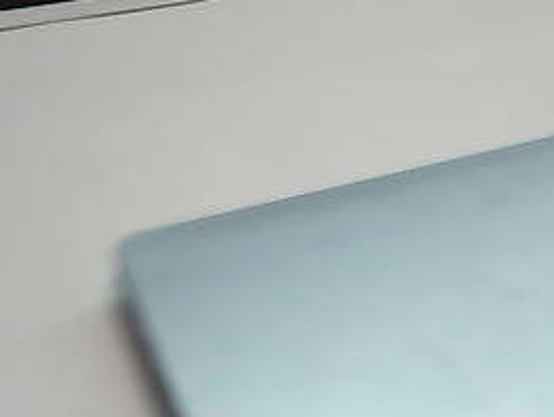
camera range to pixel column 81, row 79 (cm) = 43
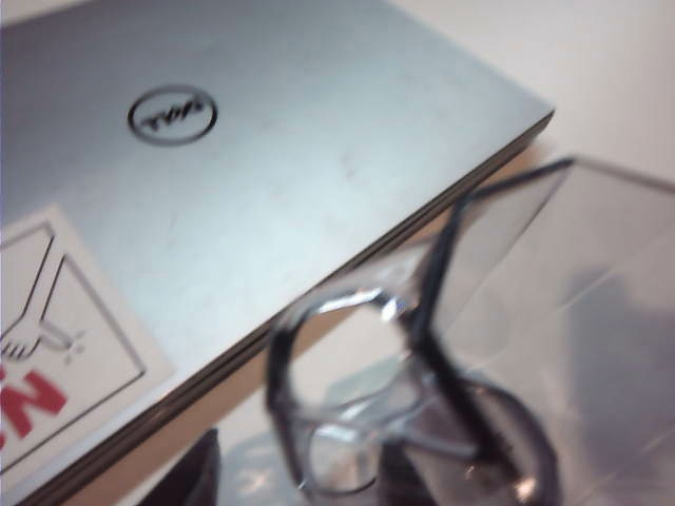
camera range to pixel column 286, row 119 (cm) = 23
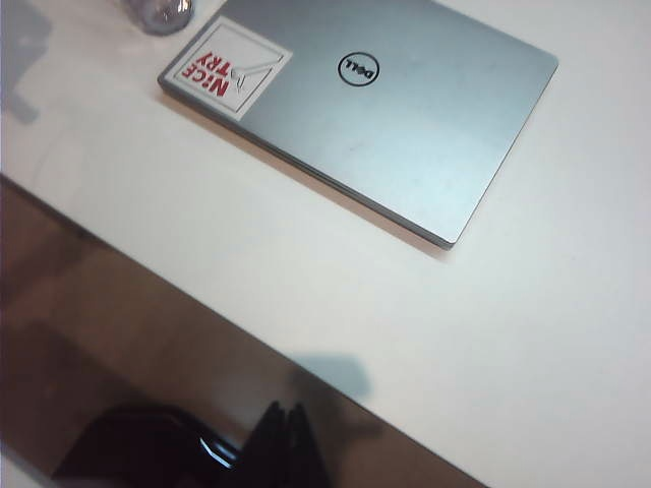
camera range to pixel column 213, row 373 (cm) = 114
